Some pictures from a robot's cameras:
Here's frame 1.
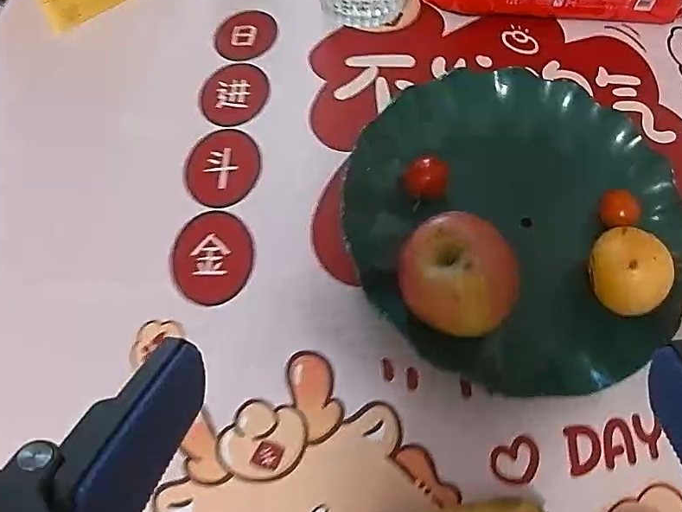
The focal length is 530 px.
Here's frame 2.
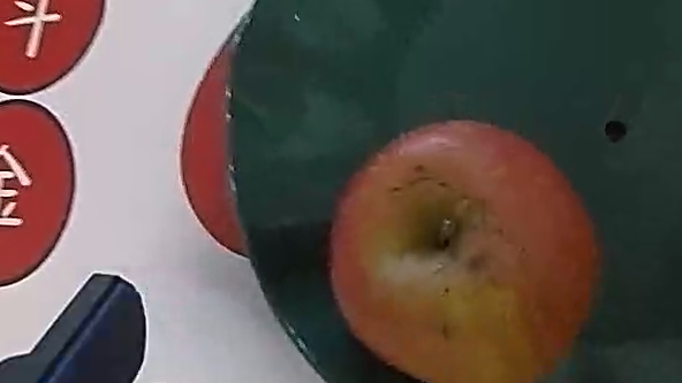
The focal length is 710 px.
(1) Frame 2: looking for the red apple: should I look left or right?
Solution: right
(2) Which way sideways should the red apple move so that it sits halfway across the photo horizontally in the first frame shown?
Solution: left
